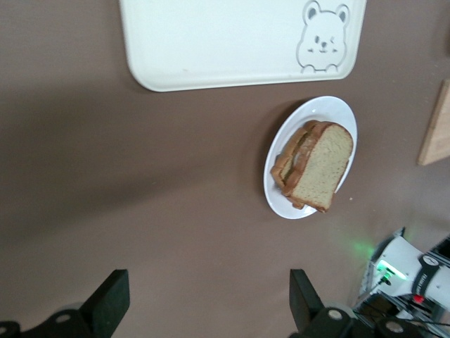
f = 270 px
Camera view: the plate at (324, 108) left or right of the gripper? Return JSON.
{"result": "right"}
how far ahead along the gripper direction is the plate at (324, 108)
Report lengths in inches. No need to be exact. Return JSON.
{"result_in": 12}
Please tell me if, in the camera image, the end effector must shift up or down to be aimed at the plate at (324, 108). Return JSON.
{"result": "up"}
